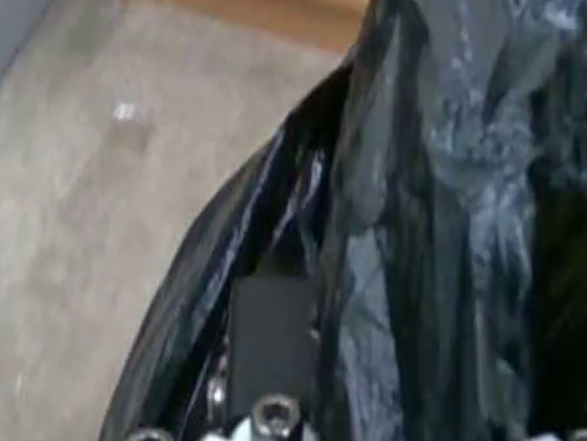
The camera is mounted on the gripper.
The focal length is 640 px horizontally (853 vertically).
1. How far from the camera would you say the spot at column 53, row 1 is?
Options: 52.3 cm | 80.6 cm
80.6 cm
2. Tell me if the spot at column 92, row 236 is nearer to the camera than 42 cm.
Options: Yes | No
No
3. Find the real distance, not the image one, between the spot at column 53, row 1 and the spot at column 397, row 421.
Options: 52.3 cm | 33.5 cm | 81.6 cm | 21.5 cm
81.6 cm
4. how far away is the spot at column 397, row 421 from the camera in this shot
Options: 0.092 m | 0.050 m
0.092 m
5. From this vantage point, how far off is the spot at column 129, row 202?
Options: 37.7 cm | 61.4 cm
61.4 cm
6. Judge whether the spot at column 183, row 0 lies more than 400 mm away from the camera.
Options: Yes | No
Yes
